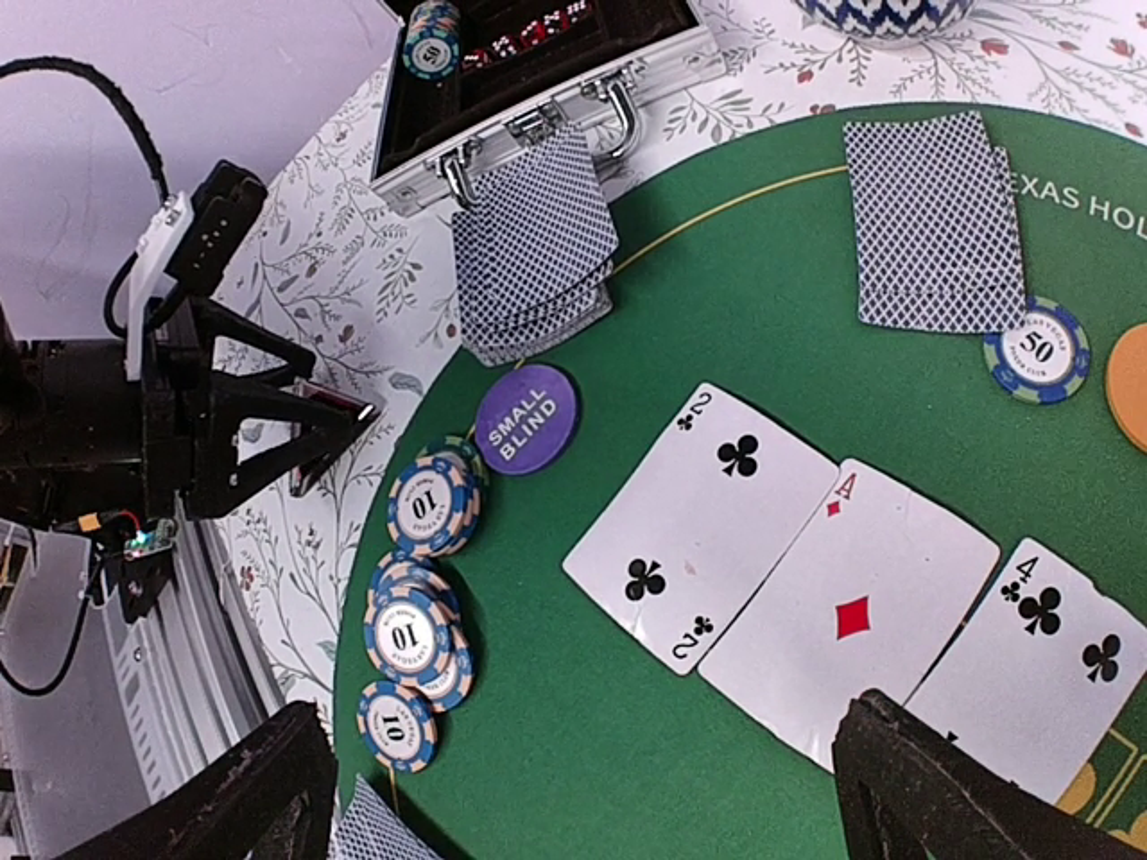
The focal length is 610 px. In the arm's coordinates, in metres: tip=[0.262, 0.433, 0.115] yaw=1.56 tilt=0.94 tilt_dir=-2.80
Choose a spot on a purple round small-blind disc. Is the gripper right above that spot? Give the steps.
Purple round small-blind disc: pixel (527, 416)
Going straight down, the gripper lands at: (723, 706)
Error right in the picture ≈ -0.066 m
Error up in the picture ≈ 0.113 m
Picture right, in the arm's axes = (cos(yaw), sin(yaw)) = (cos(1.56), sin(1.56)) = (0.011, 1.000)
Picture up, in the arm's axes = (-sin(yaw), cos(yaw)) = (-1.000, 0.011)
Move = error right * picture right + error up * picture up = -0.066 * (0.011, 1.000) + 0.113 * (-1.000, 0.011) = (-0.114, -0.065) m
Target = tip + move = (0.262, 0.433) + (-0.114, -0.065) = (0.148, 0.368) m
Distance to move = sqrt((-0.114)^2 + (-0.065)^2) = 0.131 m
Lined up (within 0.02 m)? 0.131 >= 0.02, so no
